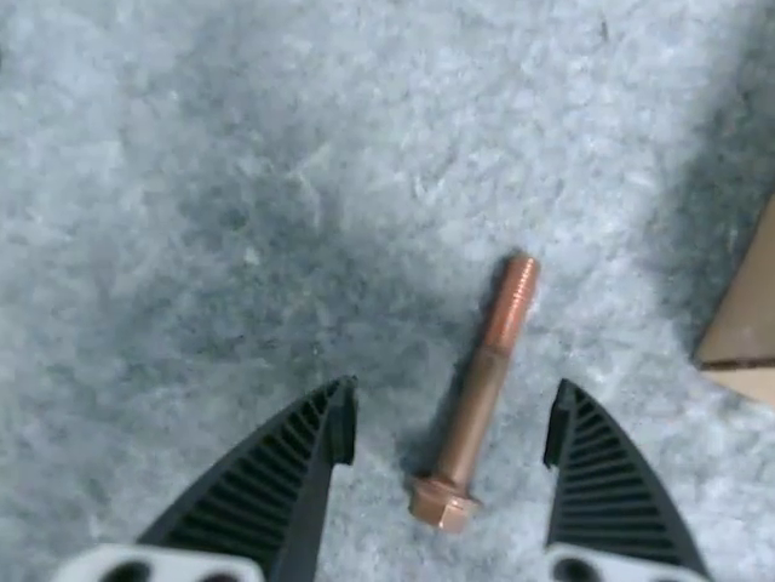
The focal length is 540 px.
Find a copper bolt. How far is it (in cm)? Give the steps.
Pixel: (442, 503)
Edge pixels: (433, 524), (536, 283)
Apparent size = sqrt((536 - 433)**2 + (524 - 283)**2) = 262 px
Actual size ~ 6.7 cm
Distance = focal length * actual size / apparent size = 540 * 6.7 / 262 = 13.8 cm
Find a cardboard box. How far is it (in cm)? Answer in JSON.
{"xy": [735, 352], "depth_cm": 13.1}
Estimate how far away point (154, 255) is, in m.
0.16
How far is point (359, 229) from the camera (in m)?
0.16
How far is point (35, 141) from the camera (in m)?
0.17
